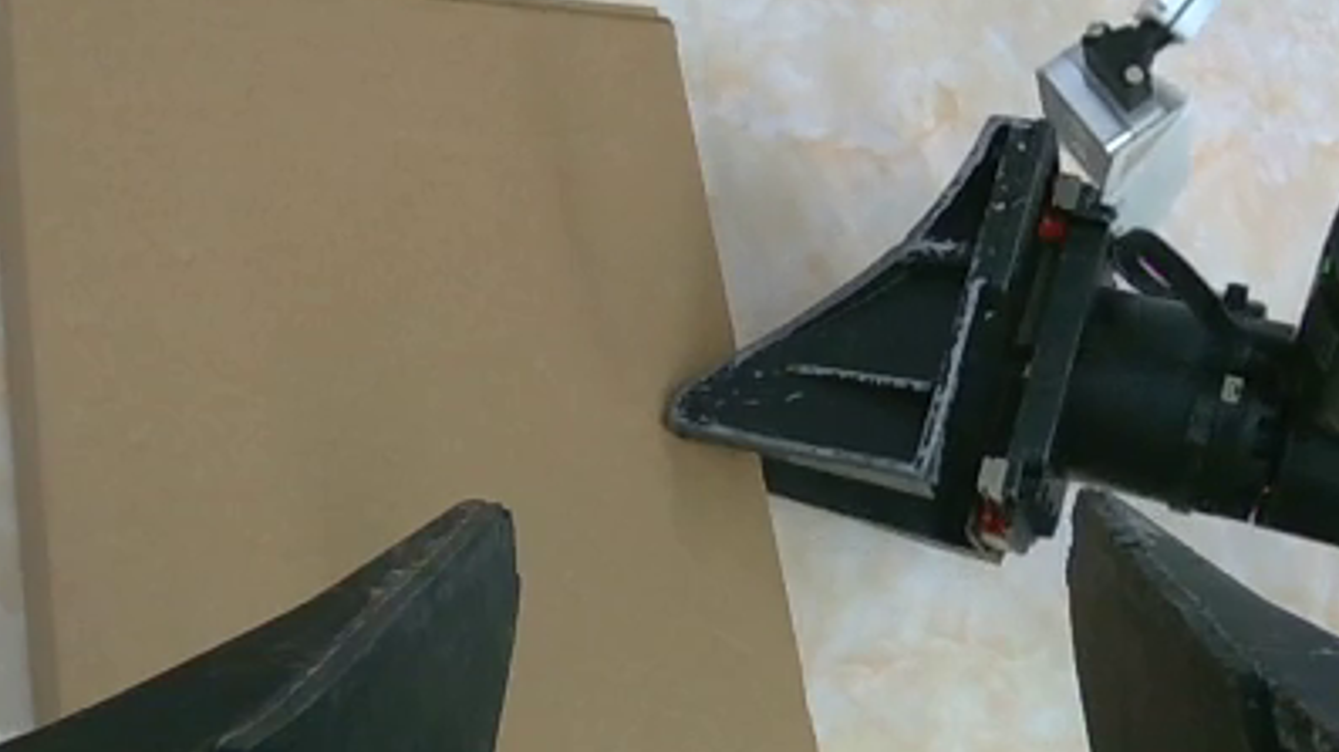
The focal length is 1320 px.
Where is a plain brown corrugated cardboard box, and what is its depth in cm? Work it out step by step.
Position in the image: (362, 254)
Endpoints: (21, 505), (702, 369)
Apparent size = sqrt((702 - 21)**2 + (505 - 369)**2) = 694 px
Physical size ~ 17.3 cm
Depth = focal length * physical size / apparent size = 1320 * 17.3 / 694 = 32.9 cm
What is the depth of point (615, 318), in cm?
36.9
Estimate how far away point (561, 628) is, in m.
0.332
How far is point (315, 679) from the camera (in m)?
0.092
